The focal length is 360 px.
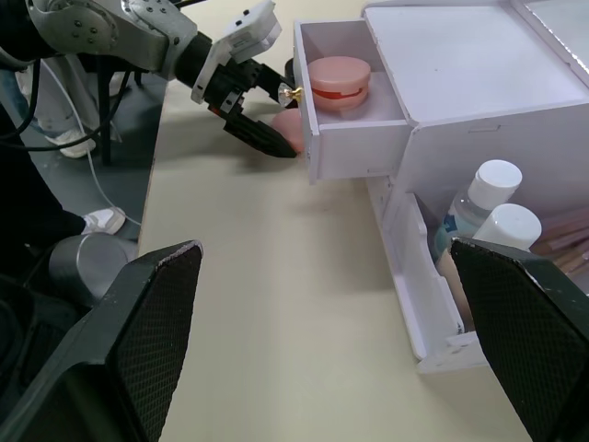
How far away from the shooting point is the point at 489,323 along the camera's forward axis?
8.4 centimetres

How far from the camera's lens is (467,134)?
0.227m

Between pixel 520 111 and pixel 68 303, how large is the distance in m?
0.459

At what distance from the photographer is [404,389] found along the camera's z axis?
246 mm

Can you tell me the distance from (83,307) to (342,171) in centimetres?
36.0

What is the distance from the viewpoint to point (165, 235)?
0.323m

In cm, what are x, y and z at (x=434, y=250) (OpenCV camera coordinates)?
(9.8, 2.5, 25.8)

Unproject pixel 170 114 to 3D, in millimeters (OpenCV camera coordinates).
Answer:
(-144, -116, 419)

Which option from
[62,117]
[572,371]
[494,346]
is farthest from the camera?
[62,117]

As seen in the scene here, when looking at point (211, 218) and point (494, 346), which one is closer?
point (494, 346)

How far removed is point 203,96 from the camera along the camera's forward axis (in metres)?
0.342

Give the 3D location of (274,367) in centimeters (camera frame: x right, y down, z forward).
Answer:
(-1.5, 10.7, 25.6)

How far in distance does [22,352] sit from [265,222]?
0.250 metres

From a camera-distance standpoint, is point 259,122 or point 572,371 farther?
point 259,122

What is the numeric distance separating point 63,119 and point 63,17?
3.906 ft

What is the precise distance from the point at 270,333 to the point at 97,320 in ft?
0.723

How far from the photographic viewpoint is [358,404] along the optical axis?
24.1cm

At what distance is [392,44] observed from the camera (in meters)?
0.278

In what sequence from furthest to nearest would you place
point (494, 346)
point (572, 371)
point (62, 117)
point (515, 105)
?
1. point (62, 117)
2. point (515, 105)
3. point (494, 346)
4. point (572, 371)

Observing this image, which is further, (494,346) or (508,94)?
(508,94)

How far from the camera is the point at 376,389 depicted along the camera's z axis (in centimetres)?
24.7

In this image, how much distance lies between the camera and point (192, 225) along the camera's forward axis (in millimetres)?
330

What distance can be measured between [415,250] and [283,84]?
0.206m
